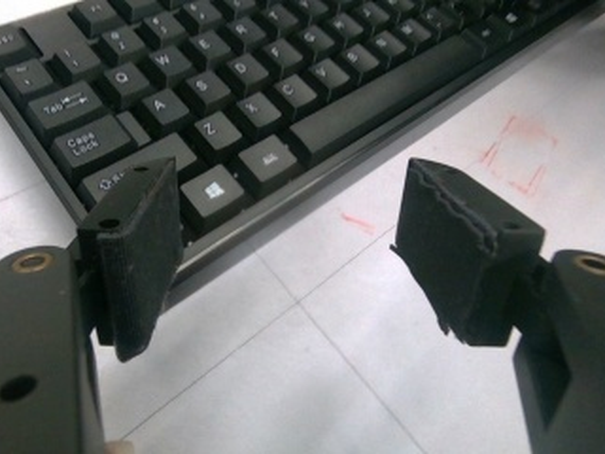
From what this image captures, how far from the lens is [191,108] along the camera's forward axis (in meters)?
0.153

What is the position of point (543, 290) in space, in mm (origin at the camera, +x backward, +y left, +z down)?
(-76, -42, 11)

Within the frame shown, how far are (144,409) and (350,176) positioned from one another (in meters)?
0.114

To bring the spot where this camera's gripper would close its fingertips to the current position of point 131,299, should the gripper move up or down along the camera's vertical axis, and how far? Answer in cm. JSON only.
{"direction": "down", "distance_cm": 1.9}

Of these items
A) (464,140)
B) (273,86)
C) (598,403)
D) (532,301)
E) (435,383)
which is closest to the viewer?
(598,403)

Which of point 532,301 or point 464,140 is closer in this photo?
point 532,301

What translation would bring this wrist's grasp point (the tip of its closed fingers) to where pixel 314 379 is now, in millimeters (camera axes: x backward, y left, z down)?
(-21, -9, 52)

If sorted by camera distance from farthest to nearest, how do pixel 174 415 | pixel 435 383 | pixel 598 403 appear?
pixel 435 383
pixel 174 415
pixel 598 403

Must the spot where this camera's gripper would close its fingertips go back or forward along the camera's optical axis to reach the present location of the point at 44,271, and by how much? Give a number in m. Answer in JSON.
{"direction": "back", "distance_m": 0.040}

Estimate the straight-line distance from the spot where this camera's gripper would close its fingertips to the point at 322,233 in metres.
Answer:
0.050

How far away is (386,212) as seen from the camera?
167mm

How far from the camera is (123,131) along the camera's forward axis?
0.445 ft

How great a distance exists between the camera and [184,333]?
0.414 feet

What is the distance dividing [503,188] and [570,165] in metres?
0.042

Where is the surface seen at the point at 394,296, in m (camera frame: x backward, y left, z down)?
(-0.149, -0.032, 0.024)

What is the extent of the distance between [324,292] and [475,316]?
0.066 metres

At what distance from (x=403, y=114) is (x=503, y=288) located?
0.111m

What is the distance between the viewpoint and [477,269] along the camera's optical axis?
3.20 inches

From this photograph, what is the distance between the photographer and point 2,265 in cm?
6.8

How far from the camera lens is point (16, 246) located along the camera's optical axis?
0.128 meters

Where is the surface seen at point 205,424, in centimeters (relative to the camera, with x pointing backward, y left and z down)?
(-11.5, 2.8, 5.7)

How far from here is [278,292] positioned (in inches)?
5.52

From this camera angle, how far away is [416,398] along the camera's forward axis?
0.435 ft

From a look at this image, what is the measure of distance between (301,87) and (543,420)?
0.440ft

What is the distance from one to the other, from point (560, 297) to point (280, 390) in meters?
0.082

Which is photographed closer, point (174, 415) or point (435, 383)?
point (174, 415)

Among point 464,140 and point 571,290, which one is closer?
point 571,290
